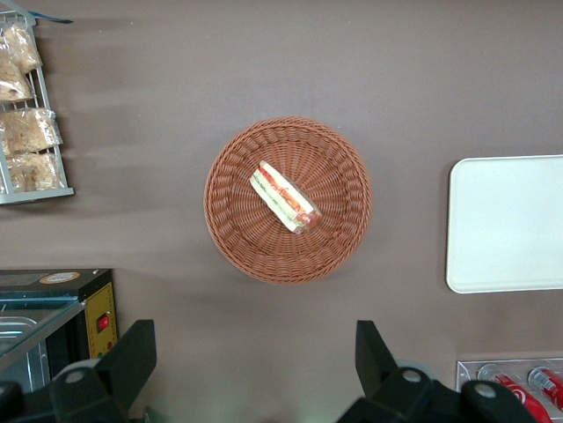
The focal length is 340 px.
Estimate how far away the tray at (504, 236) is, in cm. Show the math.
Physical span ≈ 25.5 cm
Opposite edges: (504, 157), (504, 291)
Apparent span = 291 - 157 = 134 px
Depth = focal length × physical span / apparent span = 340 × 25.5 / 134 = 64.7 cm
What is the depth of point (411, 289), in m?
0.654
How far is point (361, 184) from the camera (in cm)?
56.2
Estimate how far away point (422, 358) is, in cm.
71.3
